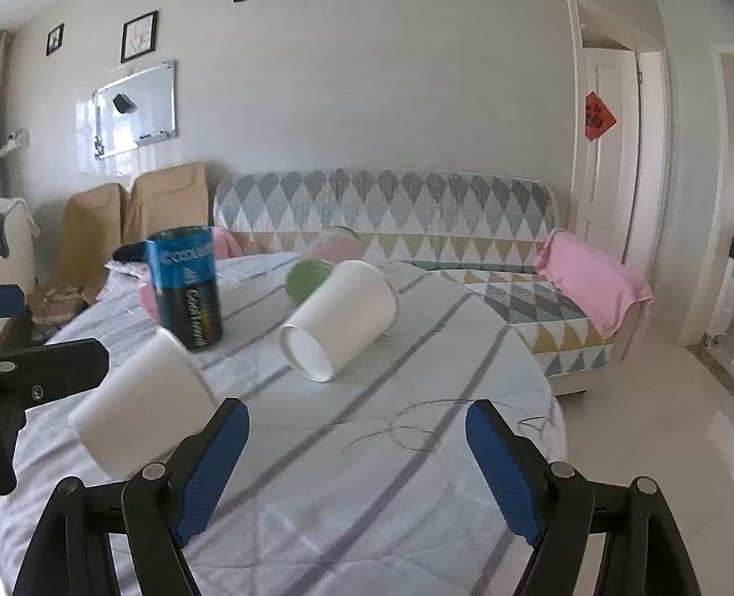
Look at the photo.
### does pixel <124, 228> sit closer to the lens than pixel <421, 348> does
no

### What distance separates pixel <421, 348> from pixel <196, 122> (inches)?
around 63.0 in

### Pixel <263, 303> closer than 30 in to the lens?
yes

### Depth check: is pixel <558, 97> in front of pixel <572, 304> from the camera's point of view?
no

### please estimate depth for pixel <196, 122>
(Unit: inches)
around 50.6 in

